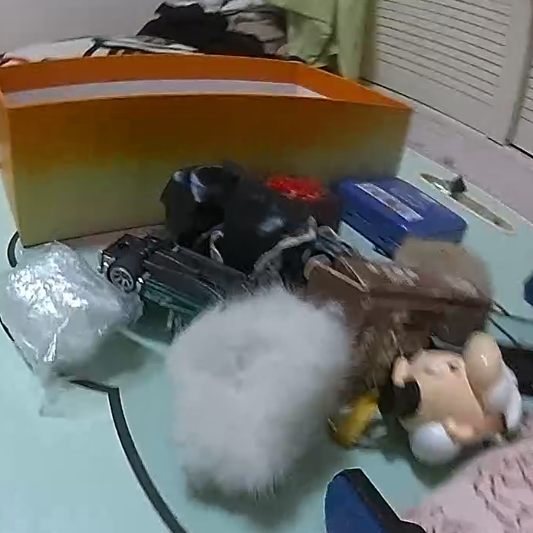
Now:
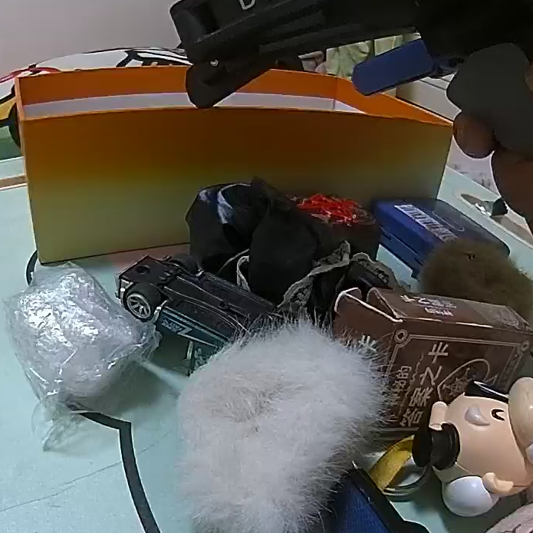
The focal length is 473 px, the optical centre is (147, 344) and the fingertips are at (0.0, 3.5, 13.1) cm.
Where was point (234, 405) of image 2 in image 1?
[218, 362]
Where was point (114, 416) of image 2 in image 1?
[102, 382]
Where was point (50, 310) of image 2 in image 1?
[40, 284]
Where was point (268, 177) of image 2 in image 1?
[237, 159]
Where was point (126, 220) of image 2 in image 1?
[103, 202]
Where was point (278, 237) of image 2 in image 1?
[248, 213]
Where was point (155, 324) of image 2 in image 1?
[138, 295]
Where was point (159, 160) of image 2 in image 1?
[134, 144]
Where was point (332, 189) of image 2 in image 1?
[296, 170]
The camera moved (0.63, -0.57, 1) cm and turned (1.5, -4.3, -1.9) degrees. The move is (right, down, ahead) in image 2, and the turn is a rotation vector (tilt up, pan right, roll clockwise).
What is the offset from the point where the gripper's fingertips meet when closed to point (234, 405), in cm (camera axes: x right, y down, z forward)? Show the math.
Same point in image 1: (218, 362)
Lens distortion: small
Without the rotation = (218, 362) rotated by (-1.5, 4.3, 1.9) degrees = (254, 378)
Shift in y = 378 − 405 = -27 px
Pixels from centre = 378 − 344 = 34 px
Depth = (focal length × move down − pixels from centre × move ahead) ÷ shift = (473 × (-0.57) − 34 × 1) ÷ (-27) = (-269.61 − 34) ÷ (-27) = -303.61 ÷ (-27) = 11.2 cm
Right of the camera = (x − centre x) × depth ÷ focal length = (234 − 147) × 11.2 ÷ 473 = 2.1 cm
Down from the camera = (y − centre y) × depth ÷ focal length = (405 − 344) × 11.2 ÷ 473 = 1.4 cm
From the fingertips = (right, down, depth) − fingertips = (2.1, 1.4, 11.2) − (0.0, 3.5, 13.1) = (2.1, -2.1, -1.9) cm
Between the fingers? no
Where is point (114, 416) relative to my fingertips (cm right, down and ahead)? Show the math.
Same point in image 1: (102, 382)
Lens distortion: small
Without the rotation = (102, 382) rotated by (-1.5, 4.3, 1.9) degrees = (136, 393)
Shift in y = 393 − 416 = -23 px
Pixels from centre = 393 − 344 = 49 px
Depth = (focal length × move down − pixels from centre × move ahead) ÷ shift = (473 × (-0.57) − 49 × 1) ÷ (-23) = (-269.61 − 49) ÷ (-23) = -318.61 ÷ (-23) = 13.9 cm
Right of the camera = (x − centre x) × depth ÷ focal length = (114 − 147) × 13.9 ÷ 473 = -1.0 cm
Down from the camera = (y − centre y) × depth ÷ focal length = (416 − 344) × 13.9 ÷ 473 = 2.1 cm
From the fingertips = (right, down, depth) − fingertips = (-1.0, 2.1, 13.9) − (0.0, 3.5, 13.1) = (-1.0, -1.4, 0.8) cm
Between the fingers? maybe
